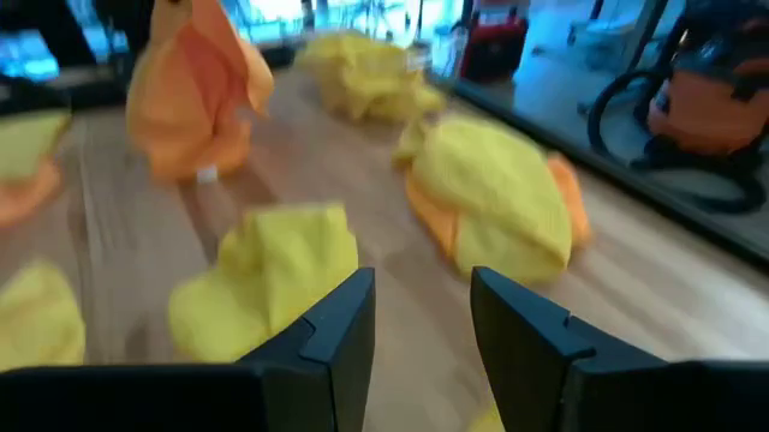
Prompt: Cutting the print down the middle and keeping only the left piece, would you still have most of the orange microfiber towel at pixel [201, 73]?
Response: yes

Prompt: Which side edge of the frame is the orange microfiber towel at pixel [201, 73] closest to: right or left?
Response: left

